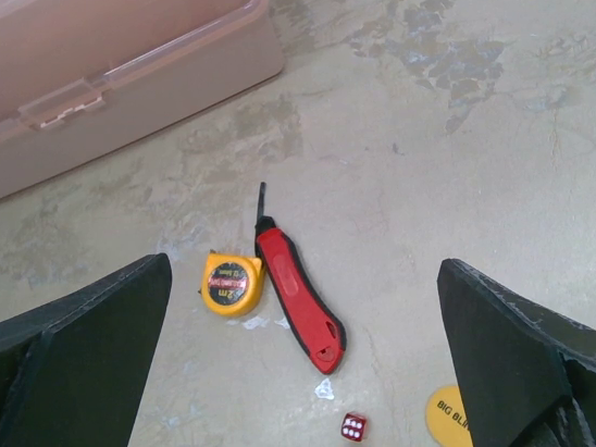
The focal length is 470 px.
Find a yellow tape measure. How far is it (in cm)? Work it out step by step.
Position in the image: (233, 275)
Endpoints: (227, 317), (235, 256)
Apparent size = √((235 - 227)² + (317 - 256)²) = 62 px
Actual size ≈ 5.5 cm
Depth = focal length · actual size / apparent size = 470 · 5.5 / 62 = 41.7 cm
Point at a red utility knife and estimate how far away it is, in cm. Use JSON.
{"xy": [315, 326], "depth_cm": 40.5}
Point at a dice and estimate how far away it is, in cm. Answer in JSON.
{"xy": [354, 422], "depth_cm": 37.8}
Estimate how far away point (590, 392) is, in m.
0.065
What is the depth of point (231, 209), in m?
0.489
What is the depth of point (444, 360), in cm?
39.1
